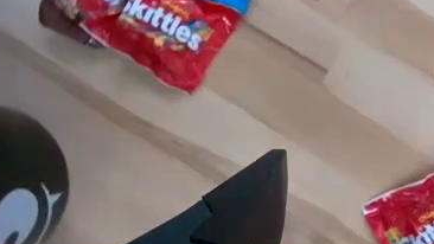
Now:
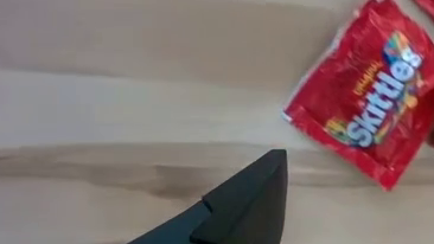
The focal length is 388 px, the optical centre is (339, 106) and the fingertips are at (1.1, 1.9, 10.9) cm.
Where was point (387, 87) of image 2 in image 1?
out of view
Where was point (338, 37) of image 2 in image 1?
[426, 177]
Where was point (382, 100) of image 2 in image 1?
out of view
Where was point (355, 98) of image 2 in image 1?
[416, 223]
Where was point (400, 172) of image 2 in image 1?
out of view
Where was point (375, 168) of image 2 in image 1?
out of view
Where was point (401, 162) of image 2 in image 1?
out of view
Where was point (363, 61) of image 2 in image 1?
out of view
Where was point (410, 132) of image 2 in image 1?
out of view
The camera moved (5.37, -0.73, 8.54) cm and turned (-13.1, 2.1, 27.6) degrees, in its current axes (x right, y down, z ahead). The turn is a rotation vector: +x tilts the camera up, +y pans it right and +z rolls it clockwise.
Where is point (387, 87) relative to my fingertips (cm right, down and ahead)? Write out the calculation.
Same point in image 1: out of view, so can't triangulate
Depth ≈ 19.3 cm
Right of the camera = (x - centre x) · depth / focal length = (387 - 339) · 19.3 / 388 = 2.4 cm
Down from the camera = (y - centre y) · depth / focal length = (87 - 106) · 19.3 / 388 = -0.9 cm
From the fingertips = (right, down, depth) - fingertips = (2.4, -0.9, 19.3) - (1.1, 1.9, 10.9) = (1.3, -2.8, 8.4) cm
Between the fingers? no
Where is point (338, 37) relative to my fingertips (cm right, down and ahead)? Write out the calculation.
Same point in image 1: (426, 177)
Lens distortion: small
Without the rotation = (426, 177) rotated by (13.1, -2.1, -27.6) degrees = (413, 46)
Disparity in x = 413 - 338 = 75 px
Pixels from centre = 413 - 339 = 74 px
Depth = (focal length · move right - pixels from centre · move ahead) / disparity = (388 · 5.37 - 74 · 8.54) / 75 = (2083.56 - 631.96) / 75 = 1451.6 / 75 = 19.4 cm
Right of the camera = (x - centre x) · depth / focal length = (338 - 339) · 19.4 / 388 = 0.0 cm
Down from the camera = (y - centre y) · depth / focal length = (37 - 106) · 19.4 / 388 = -3.4 cm
From the fingertips = (right, down, depth) - fingertips = (0.0, -3.4, 19.4) - (1.1, 1.9, 10.9) = (-1.1, -5.3, 8.5) cm
Between the fingers? no
